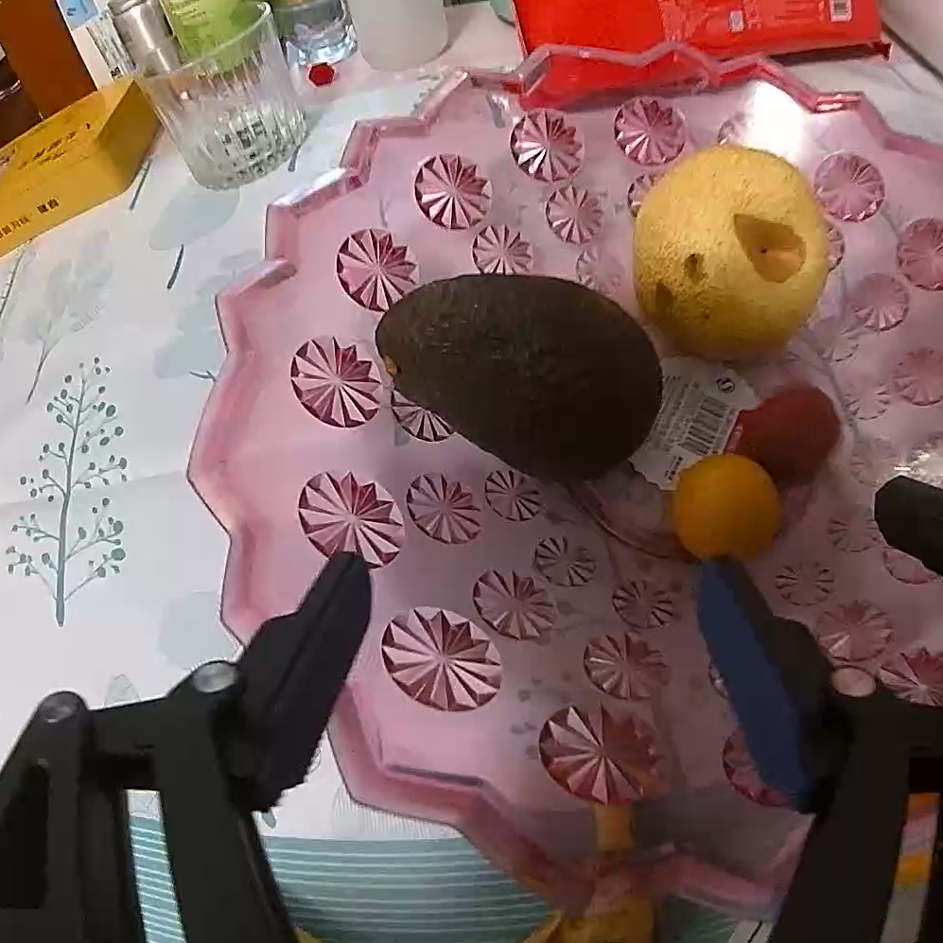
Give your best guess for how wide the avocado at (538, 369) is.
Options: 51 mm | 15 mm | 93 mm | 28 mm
51 mm
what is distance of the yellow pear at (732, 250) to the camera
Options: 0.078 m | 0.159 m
0.159 m
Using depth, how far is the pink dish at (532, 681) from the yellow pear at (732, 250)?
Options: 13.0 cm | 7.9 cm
13.0 cm
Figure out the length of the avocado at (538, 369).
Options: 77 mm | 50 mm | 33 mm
77 mm
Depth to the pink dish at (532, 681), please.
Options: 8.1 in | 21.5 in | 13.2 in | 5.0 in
5.0 in
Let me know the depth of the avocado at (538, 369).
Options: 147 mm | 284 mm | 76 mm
147 mm
